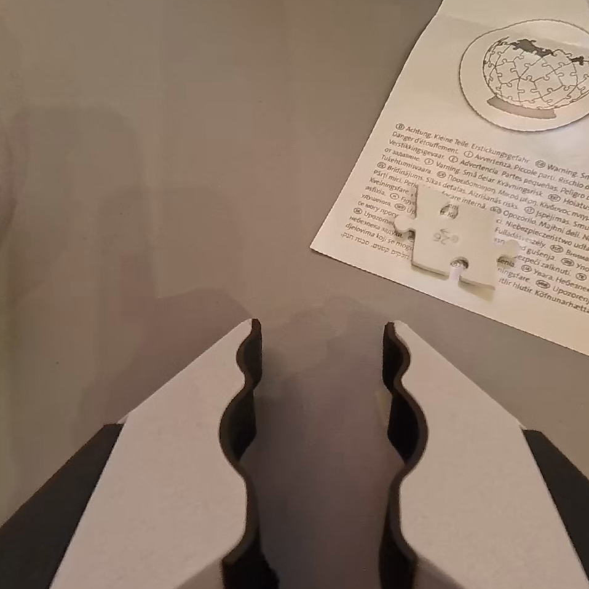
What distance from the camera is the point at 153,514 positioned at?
7.2cm

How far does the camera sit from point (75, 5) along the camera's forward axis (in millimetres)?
247

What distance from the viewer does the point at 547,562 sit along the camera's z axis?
62mm

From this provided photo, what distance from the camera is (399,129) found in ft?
0.608

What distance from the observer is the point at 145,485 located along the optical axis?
7.7cm

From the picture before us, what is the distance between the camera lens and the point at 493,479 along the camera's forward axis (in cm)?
7.6

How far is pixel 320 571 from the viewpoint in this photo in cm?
12.9

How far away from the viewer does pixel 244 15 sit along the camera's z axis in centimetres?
22.4

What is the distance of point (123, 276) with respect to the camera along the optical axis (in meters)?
0.184
